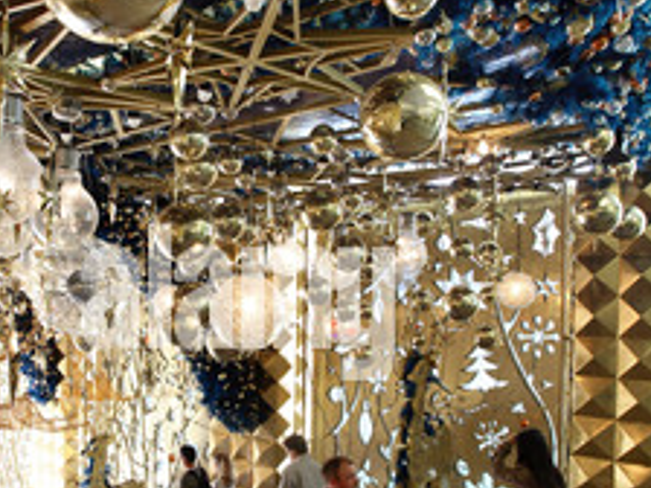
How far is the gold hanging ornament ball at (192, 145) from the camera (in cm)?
220.9
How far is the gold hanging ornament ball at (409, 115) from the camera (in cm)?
159.4
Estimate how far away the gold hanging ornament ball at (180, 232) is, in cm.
205.6
